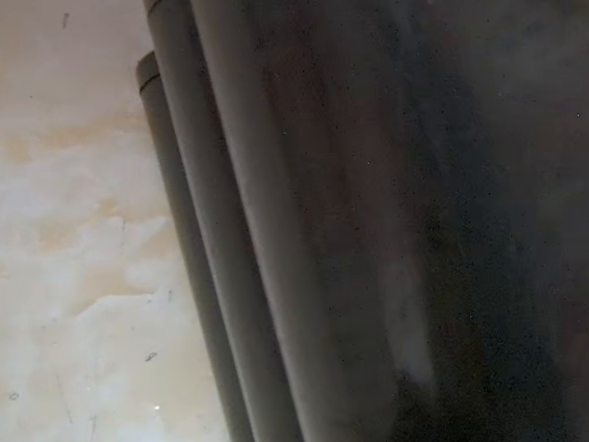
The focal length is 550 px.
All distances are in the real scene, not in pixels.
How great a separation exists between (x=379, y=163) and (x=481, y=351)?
0.032 m

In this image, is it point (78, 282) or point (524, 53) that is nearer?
point (524, 53)

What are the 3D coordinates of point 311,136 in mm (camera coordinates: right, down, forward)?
(4, -13, 95)

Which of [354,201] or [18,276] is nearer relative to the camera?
[354,201]

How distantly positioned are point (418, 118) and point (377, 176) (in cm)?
1.1

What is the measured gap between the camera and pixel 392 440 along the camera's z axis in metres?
0.084

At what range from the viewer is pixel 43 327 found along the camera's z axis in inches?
9.47

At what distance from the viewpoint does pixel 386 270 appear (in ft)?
0.280

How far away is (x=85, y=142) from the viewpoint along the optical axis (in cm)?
25.2

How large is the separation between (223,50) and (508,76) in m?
0.052

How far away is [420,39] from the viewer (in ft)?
0.299

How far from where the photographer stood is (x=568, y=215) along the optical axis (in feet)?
0.300

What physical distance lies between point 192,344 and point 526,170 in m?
0.186

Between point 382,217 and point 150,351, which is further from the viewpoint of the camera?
point 150,351

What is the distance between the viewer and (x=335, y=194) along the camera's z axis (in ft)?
0.299

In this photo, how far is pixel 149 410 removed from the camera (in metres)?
0.244

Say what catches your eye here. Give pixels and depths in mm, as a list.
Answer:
- black cabinet (503, 72): 94 mm

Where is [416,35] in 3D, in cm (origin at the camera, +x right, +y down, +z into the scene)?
(2.0, -2.9, 9.1)
